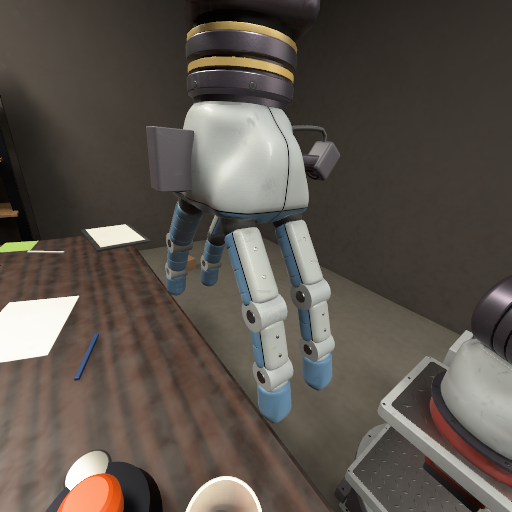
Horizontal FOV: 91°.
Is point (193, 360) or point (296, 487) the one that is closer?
point (296, 487)

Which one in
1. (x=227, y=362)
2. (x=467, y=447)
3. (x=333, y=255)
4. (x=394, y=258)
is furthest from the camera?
(x=333, y=255)

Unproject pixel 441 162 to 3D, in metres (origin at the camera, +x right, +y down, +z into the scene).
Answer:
(1.365, -0.688, 1.859)

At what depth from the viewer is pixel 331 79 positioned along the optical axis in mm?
2432

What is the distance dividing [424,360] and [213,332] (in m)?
1.453

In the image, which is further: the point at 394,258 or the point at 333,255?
the point at 333,255

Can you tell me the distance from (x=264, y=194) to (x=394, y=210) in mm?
2413

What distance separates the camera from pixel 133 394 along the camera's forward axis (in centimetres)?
51.4

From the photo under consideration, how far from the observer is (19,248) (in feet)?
3.612

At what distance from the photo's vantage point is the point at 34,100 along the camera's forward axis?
2.067m

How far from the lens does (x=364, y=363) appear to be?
1628 millimetres

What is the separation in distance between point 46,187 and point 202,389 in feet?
8.795

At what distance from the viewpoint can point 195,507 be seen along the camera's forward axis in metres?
0.302

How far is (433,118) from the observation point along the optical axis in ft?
6.066

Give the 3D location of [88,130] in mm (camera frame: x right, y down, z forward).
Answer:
(-1550, -1161, 2337)

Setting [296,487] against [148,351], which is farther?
[148,351]

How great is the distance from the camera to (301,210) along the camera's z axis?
0.488ft

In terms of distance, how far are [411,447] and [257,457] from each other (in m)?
0.812

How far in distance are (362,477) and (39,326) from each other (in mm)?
1065

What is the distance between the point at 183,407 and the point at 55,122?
274.0cm

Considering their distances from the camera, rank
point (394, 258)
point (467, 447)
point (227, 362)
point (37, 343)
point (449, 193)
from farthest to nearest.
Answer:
1. point (394, 258)
2. point (449, 193)
3. point (227, 362)
4. point (37, 343)
5. point (467, 447)

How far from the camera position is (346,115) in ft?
7.800

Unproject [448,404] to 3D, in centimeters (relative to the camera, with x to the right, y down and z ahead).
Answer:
(29.9, 23.1, 39.3)
